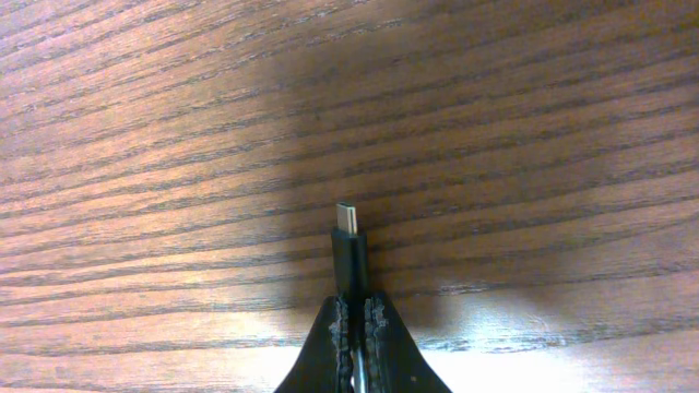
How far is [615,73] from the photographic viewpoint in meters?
0.08

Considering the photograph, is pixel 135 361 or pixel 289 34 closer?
pixel 289 34

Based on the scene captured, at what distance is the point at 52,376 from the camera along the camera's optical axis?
126mm

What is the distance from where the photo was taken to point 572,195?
84 millimetres

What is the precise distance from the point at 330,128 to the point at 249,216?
0.113ft

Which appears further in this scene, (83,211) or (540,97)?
(83,211)

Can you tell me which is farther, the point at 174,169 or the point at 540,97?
the point at 174,169

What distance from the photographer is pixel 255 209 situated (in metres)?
0.10

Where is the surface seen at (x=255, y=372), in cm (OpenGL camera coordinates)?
(-2.8, -5.5, -10.9)

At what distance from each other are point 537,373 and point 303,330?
0.06 metres

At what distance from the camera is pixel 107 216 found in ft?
0.37

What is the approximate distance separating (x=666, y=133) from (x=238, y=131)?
10.4 cm

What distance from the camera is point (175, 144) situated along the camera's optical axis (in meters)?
0.10

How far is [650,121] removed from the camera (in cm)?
7.9

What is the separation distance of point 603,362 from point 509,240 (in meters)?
0.04

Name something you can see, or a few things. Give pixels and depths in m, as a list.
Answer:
- charger (350, 250): 0.092 m

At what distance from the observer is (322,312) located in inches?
3.24

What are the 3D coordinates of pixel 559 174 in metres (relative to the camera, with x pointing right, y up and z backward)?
(0.051, 0.005, -0.084)
